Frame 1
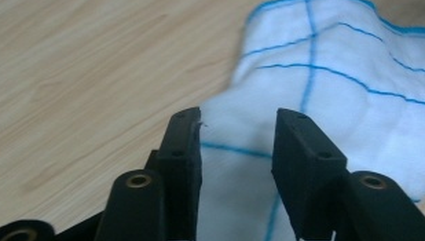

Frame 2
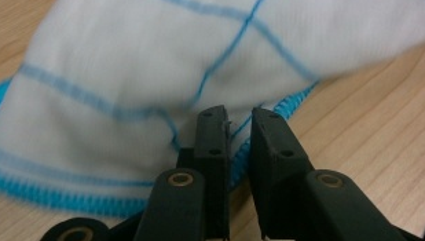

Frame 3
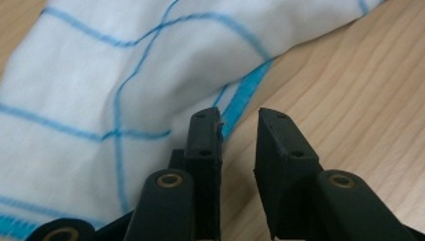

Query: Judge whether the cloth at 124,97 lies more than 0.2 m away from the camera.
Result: No.
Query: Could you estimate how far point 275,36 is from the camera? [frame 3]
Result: 0.123 m.
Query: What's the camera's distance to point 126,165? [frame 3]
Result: 0.108 m.
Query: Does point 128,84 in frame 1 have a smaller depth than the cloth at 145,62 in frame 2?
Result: No.
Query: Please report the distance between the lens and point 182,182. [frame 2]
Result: 0.069 m.
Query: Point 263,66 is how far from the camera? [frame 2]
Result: 0.114 m.
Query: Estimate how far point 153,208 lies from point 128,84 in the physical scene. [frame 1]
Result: 0.146 m.
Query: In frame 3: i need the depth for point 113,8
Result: 0.146 m.
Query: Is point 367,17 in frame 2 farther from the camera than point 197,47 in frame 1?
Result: No.
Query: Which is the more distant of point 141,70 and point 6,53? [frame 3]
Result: Point 6,53.
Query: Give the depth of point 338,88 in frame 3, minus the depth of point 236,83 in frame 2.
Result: 0.029 m.
